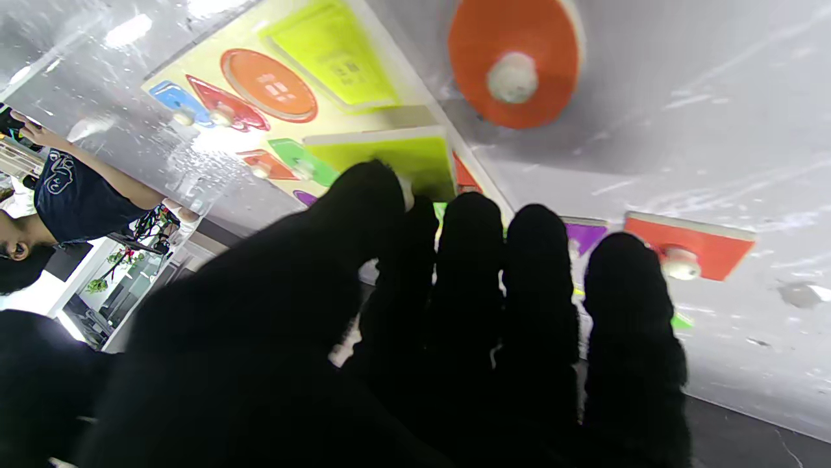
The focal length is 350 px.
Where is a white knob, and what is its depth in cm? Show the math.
Location: (513, 62)
Endpoints: (512, 51), (512, 103)
Size in the image = 103 − 51 = 52 px
Actual size ≈ 1.4 cm
Depth = focal length × actual size ÷ size in the image = 350 × 1.4 ÷ 52 = 9.4 cm
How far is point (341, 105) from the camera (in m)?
0.158
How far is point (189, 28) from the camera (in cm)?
15.9
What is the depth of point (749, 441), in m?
0.367
